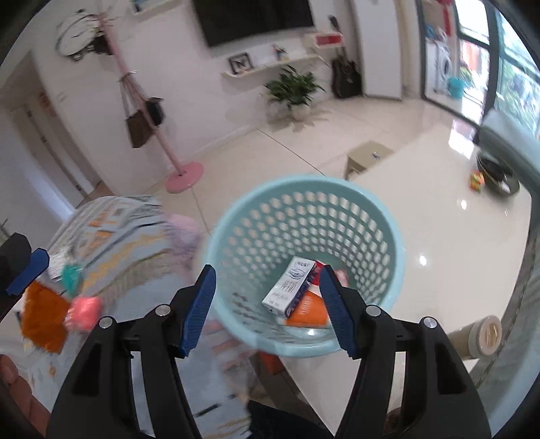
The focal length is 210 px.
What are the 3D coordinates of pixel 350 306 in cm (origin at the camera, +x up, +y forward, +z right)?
(-3.6, 7.8, 3.4)

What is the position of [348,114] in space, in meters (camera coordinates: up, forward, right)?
(0.997, 1.700, 0.756)

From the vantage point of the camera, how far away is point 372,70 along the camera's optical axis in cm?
160.0

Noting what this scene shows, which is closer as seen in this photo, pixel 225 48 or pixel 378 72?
pixel 225 48

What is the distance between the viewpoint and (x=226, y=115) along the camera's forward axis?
165.5 centimetres

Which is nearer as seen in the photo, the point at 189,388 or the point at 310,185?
the point at 189,388

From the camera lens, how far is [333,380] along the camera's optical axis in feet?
0.924

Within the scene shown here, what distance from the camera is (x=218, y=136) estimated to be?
5.746 feet

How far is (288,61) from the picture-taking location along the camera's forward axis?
4.774 ft

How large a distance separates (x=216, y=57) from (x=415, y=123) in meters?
1.871

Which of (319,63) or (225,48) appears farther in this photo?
(319,63)

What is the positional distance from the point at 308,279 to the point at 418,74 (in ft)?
8.966

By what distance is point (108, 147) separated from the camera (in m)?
1.277

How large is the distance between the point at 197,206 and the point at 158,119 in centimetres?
71.4

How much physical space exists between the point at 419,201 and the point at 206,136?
170.6 centimetres

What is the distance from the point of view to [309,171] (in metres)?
1.322

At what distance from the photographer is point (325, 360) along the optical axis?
31.3 cm
